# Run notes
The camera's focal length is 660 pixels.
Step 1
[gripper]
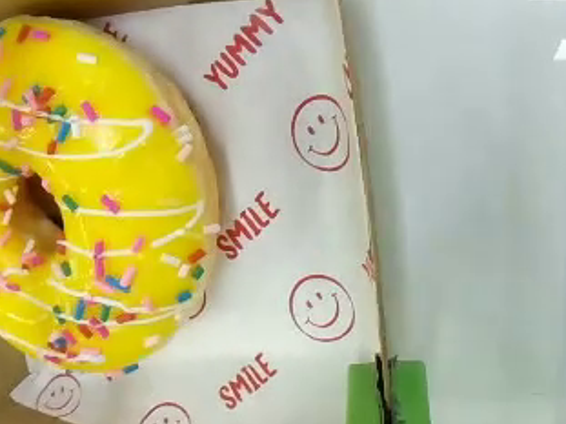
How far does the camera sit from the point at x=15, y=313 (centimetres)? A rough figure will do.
16 centimeters
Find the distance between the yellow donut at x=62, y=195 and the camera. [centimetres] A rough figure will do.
15 centimeters
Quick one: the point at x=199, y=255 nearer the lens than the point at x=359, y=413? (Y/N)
N
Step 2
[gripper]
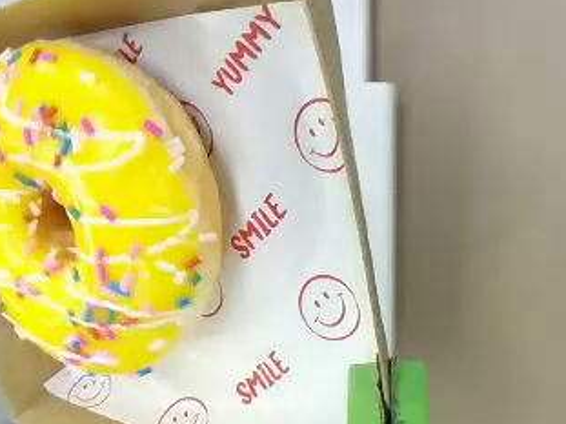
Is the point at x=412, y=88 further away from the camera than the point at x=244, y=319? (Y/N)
Y
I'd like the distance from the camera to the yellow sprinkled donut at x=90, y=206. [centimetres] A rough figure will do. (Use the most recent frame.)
15 centimeters
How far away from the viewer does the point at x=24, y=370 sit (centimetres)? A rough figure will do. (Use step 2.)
22 centimeters
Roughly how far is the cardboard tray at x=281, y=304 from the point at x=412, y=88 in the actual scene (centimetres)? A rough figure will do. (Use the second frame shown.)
20 centimeters
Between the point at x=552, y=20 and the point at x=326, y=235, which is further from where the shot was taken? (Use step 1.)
the point at x=326, y=235
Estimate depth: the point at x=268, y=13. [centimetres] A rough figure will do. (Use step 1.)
15 centimeters
